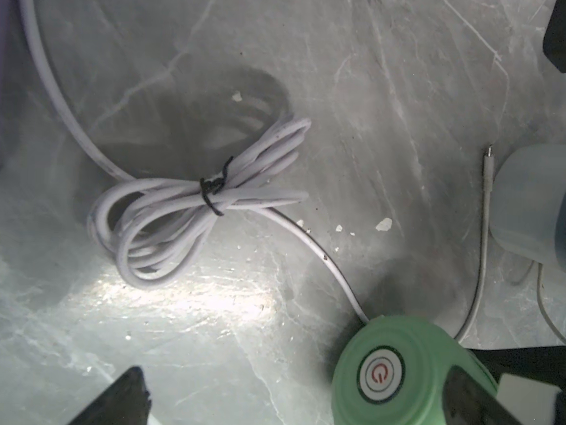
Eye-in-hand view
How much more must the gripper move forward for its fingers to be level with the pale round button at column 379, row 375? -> 54mm
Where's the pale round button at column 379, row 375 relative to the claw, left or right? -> right
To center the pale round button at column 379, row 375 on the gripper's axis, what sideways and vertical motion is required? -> 42mm to the right, 70mm down
